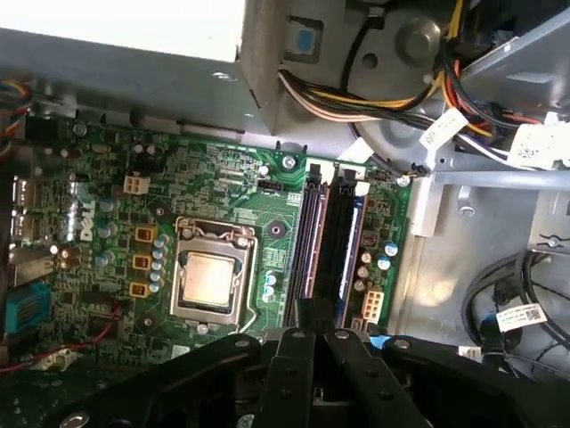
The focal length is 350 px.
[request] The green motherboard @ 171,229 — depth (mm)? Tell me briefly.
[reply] I'd say 226 mm.
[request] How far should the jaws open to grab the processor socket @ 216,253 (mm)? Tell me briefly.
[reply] 49 mm
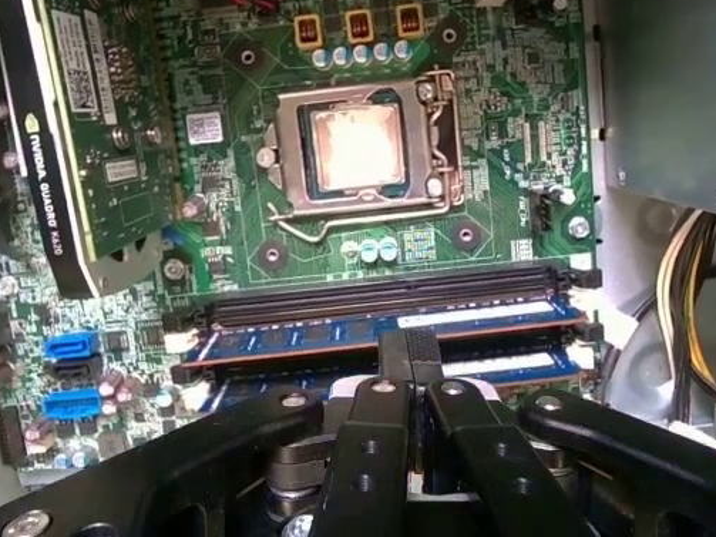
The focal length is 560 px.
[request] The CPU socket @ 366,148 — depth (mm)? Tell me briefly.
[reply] I'd say 208 mm.
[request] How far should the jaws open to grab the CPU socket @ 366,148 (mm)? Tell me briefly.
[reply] 50 mm
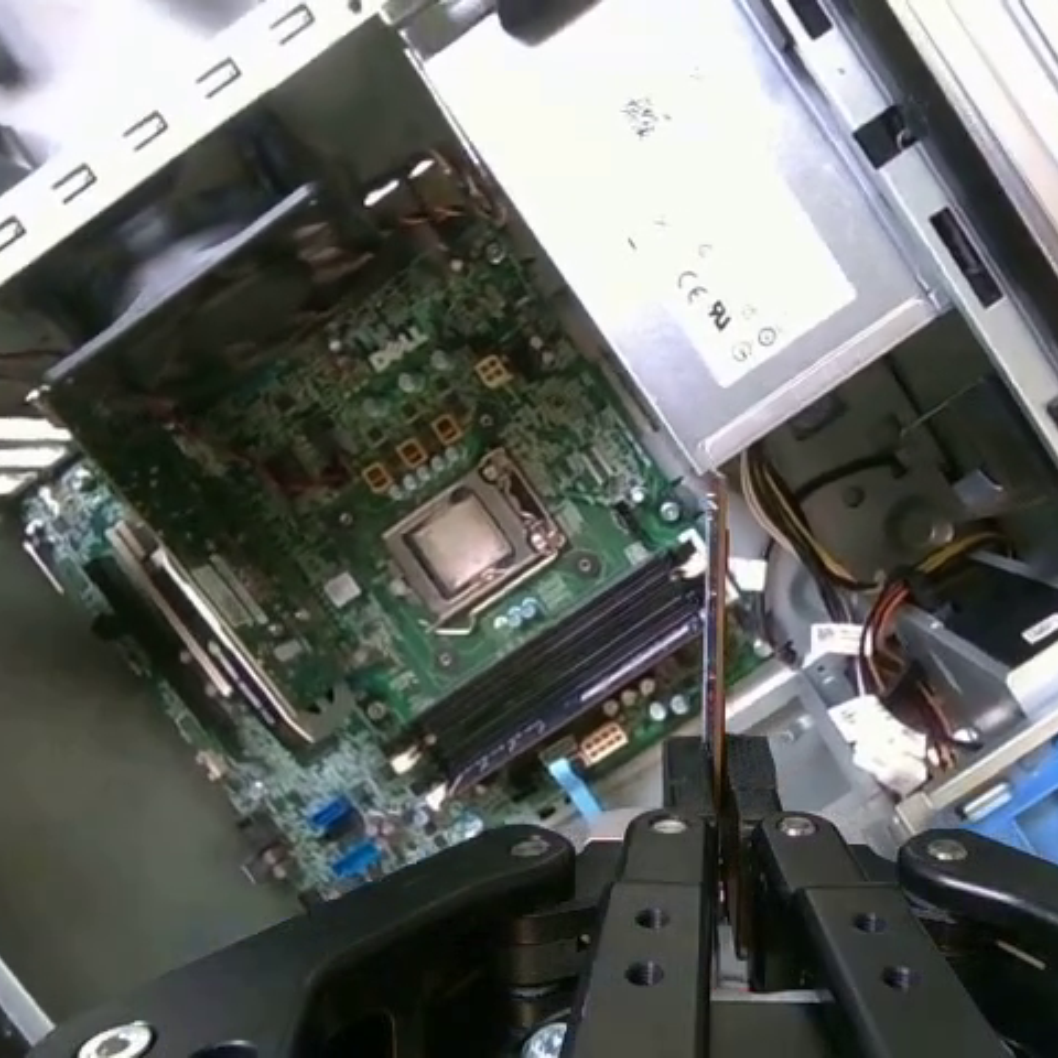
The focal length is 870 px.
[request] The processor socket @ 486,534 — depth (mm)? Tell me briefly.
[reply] I'd say 375 mm.
